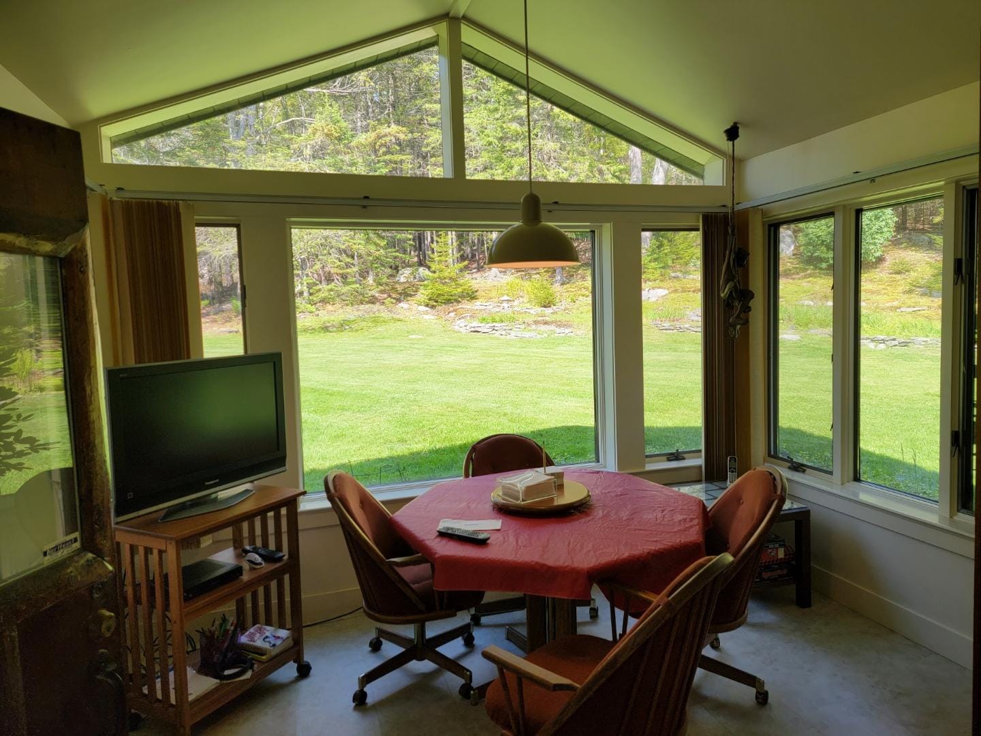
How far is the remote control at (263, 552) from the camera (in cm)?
285.9
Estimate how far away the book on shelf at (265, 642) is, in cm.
283.4
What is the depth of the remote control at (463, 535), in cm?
243.4
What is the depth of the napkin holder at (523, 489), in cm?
280.1
